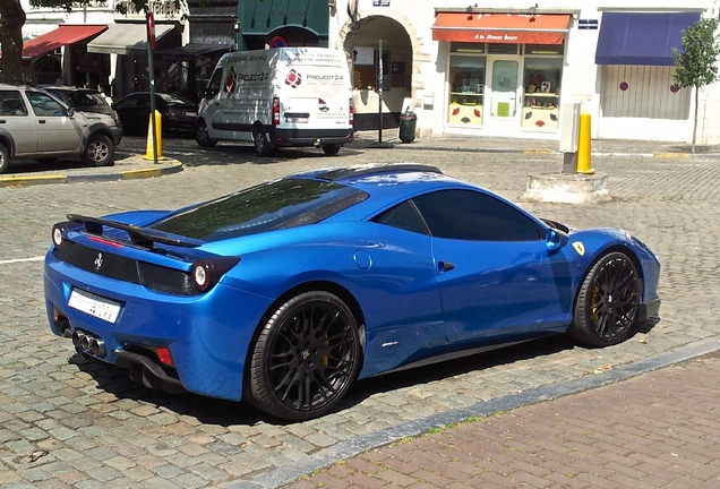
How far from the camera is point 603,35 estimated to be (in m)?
27.0

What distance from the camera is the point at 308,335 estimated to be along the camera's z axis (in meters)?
5.22

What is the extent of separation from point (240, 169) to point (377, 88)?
12.5 m

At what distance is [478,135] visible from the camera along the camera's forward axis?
2991cm

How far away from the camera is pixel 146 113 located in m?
28.0

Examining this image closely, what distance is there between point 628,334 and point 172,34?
30.5m

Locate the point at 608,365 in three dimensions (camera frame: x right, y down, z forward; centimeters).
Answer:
(174, 84, 662)

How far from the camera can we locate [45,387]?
579cm

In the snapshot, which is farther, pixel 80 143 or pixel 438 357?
pixel 80 143

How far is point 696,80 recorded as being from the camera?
23297mm

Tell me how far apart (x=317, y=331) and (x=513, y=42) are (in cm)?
2427

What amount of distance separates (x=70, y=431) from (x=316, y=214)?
1.85 meters

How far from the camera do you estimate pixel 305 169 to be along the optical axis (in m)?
19.7

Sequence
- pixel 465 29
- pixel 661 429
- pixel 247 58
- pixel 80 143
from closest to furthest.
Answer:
pixel 661 429 → pixel 80 143 → pixel 247 58 → pixel 465 29

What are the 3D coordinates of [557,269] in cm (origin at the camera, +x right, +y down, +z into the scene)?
(136, 18, 653)

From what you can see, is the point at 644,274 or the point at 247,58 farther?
the point at 247,58

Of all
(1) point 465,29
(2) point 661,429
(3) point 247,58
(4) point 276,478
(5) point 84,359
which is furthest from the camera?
(1) point 465,29

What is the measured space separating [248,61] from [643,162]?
9.67 m

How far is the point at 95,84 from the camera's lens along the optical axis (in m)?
39.7

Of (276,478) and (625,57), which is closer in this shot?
(276,478)

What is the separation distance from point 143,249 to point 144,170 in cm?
1309

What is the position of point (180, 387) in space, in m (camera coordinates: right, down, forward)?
(-0.96, 0.77, 5.09)

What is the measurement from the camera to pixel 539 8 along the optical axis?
2783 centimetres
